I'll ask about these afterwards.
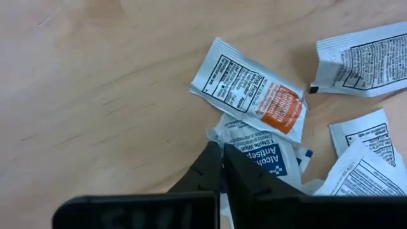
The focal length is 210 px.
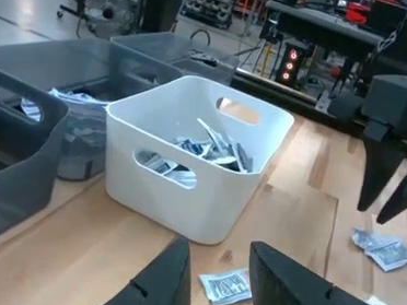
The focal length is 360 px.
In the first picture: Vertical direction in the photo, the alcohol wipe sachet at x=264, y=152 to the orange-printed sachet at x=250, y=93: up.
